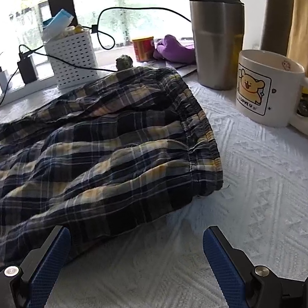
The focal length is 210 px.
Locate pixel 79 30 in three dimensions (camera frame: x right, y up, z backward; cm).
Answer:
(-14.4, 25.9, -34.8)

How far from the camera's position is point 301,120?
21.4 centimetres

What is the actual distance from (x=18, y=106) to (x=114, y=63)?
0.870 ft

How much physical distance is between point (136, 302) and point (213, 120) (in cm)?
22.0

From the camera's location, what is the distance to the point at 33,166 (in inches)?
7.64

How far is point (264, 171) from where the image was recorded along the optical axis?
184mm

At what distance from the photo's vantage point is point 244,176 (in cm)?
18.2

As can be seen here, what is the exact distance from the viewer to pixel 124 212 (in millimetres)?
129

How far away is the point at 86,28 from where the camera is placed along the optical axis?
37.2 centimetres

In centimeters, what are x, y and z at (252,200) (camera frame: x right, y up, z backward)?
(8.7, -3.8, -16.2)

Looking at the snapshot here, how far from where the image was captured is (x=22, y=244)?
118 millimetres

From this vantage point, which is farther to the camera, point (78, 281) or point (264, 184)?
point (264, 184)

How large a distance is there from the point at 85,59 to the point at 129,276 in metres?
0.406

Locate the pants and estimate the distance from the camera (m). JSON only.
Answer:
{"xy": [58, 160], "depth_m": 0.177}

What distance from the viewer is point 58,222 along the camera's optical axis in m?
0.123

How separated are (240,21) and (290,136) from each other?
0.181 meters

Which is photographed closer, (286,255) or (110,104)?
(286,255)

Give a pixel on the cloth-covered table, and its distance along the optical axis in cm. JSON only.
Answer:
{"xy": [272, 200], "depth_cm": 15.8}
